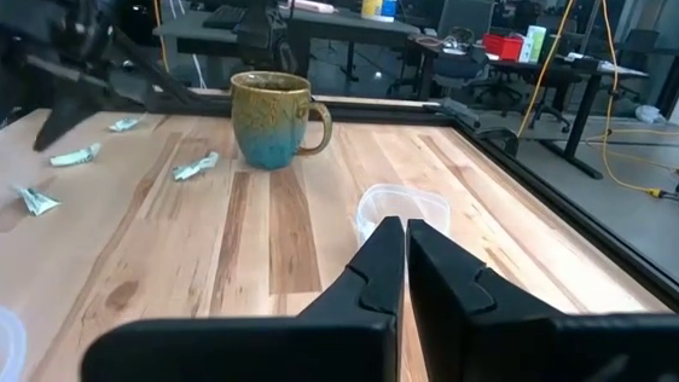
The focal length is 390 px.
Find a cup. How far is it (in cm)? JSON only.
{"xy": [270, 93], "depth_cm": 46.3}
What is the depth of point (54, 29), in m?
0.343
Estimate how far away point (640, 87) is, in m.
4.384
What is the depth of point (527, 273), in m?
0.388
